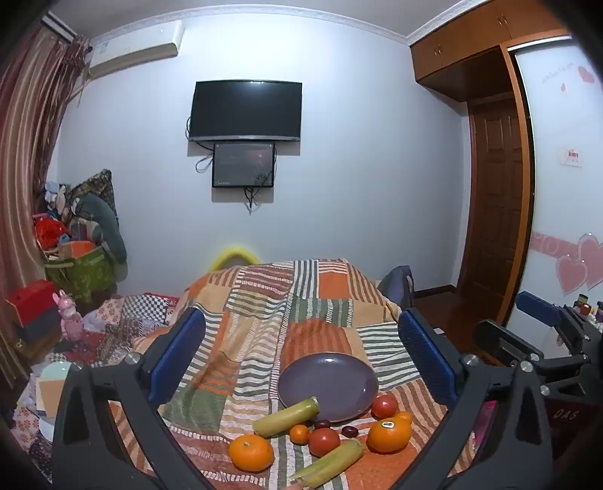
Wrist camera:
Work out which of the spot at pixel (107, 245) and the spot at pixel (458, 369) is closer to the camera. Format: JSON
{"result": "spot at pixel (458, 369)"}
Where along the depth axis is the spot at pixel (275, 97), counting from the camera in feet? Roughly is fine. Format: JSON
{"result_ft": 4}
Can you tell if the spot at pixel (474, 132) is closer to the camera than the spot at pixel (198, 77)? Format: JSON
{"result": false}
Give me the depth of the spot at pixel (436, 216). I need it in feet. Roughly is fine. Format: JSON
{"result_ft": 6}
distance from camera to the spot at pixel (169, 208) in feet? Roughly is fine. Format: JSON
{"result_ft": 4}
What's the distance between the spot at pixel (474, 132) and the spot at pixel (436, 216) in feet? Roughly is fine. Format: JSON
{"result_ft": 3}
